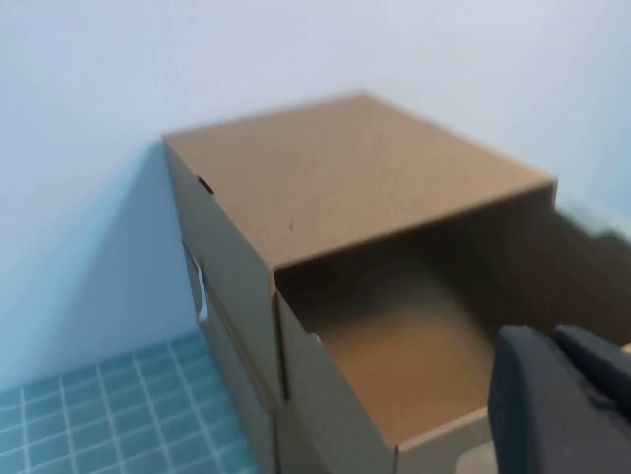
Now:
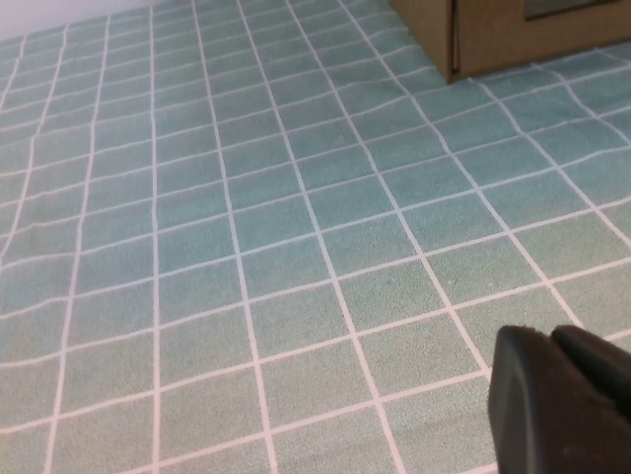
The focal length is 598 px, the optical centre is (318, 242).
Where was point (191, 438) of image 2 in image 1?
out of view
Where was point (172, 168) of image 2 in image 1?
out of view
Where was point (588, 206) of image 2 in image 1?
out of view
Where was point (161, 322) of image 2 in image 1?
out of view
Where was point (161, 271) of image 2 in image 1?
out of view
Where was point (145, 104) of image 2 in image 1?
out of view
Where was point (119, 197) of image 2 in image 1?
out of view
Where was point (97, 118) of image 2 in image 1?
out of view
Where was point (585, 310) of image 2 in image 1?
out of view
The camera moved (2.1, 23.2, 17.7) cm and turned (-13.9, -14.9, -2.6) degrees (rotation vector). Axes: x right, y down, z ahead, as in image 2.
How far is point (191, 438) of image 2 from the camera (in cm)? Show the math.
Match in image 1: out of view, so can't triangulate
Depth by eye ≈ 21.5 cm
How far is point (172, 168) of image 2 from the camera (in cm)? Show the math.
Match in image 1: out of view, so can't triangulate
Depth by eye ≈ 35.0 cm
